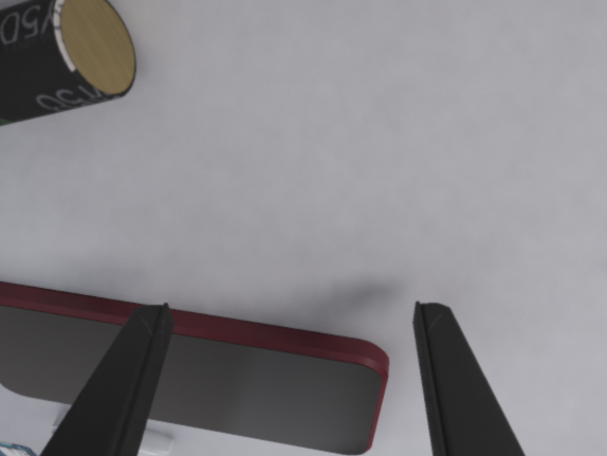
The phone at (198, 370) sits 0.168m from the camera.
The scene depth at the battery at (34, 61) is 0.082m.
Along the optical axis, pixel (216, 366) is offset behind pixel (216, 38) by 0.071m.
Seen from the camera, pixel (160, 269) lies at a depth of 0.146m.
